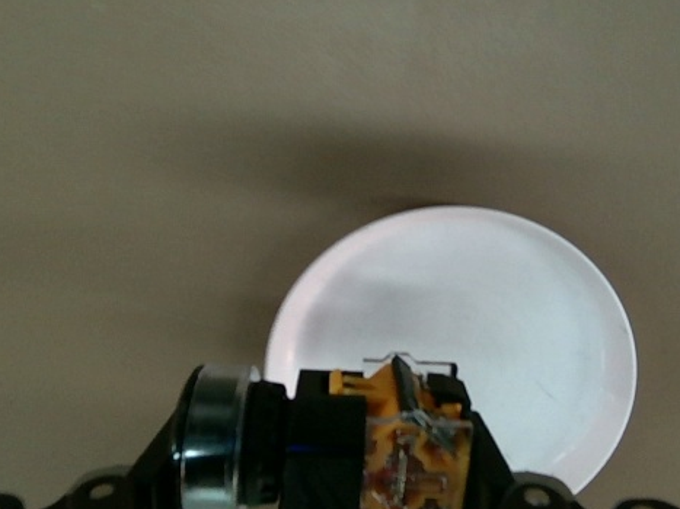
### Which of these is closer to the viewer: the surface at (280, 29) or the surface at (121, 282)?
the surface at (280, 29)

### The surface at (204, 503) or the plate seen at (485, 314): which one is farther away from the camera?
the plate seen at (485, 314)

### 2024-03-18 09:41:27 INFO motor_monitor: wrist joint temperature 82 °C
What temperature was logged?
The logged wrist joint temperature was 82 °C.

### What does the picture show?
A round white plate sits on a plain brownish surface, partly hidden by a black, silver and orange mechanical device at the bottom.

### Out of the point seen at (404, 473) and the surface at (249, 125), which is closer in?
the point seen at (404, 473)

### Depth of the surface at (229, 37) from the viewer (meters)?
0.262 meters

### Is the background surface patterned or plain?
Plain

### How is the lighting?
Dim, with soft shadows

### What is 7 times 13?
7 times 13 is 91.

